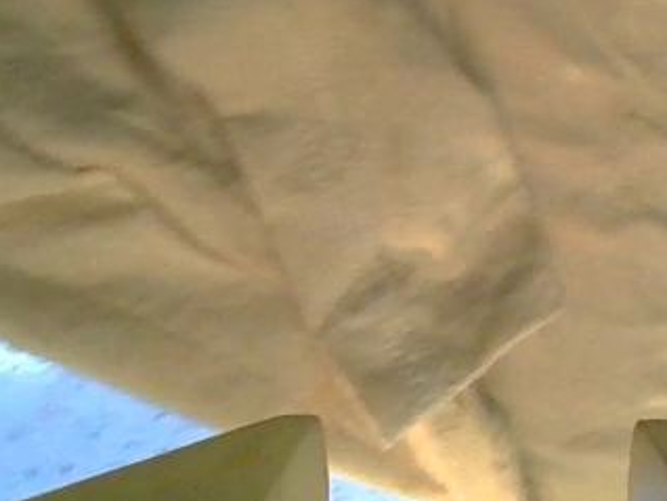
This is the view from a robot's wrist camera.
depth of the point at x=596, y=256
23.1cm
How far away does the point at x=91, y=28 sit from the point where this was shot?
15.4cm
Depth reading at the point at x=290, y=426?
8.9cm
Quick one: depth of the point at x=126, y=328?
18.6cm
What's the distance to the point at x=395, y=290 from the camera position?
20.8cm
